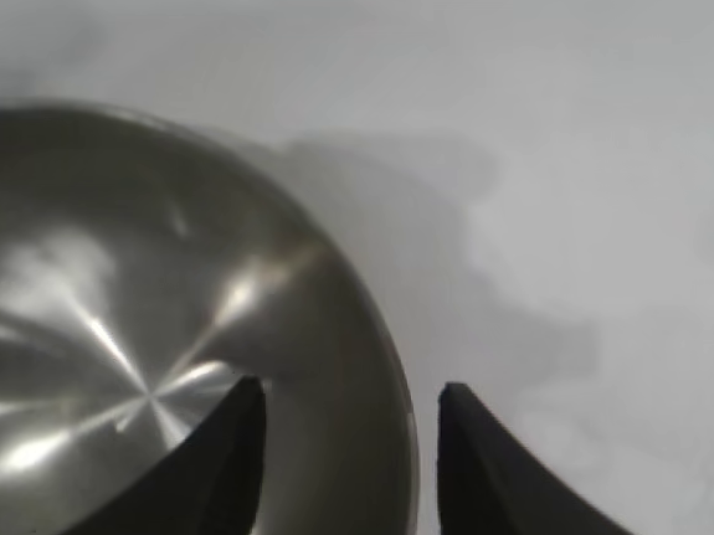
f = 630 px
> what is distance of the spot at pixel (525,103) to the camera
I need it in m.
0.25 meters
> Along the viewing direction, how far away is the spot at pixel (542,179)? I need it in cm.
25 centimeters
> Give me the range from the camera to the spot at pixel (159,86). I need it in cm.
26 centimeters
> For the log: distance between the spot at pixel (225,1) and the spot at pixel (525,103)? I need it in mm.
127 millimeters
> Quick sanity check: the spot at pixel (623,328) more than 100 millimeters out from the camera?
yes
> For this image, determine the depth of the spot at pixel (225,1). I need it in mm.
256 millimeters
